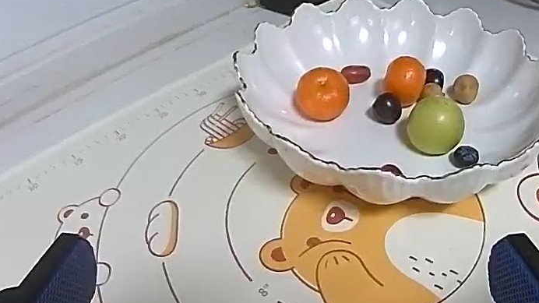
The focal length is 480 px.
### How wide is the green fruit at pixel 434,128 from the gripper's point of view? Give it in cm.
4.8 cm

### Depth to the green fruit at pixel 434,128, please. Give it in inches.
14.5 in

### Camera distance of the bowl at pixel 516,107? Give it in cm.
41.1 cm

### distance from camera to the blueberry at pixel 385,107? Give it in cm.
41.6 cm

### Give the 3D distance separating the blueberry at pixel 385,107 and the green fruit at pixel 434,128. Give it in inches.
2.3 in

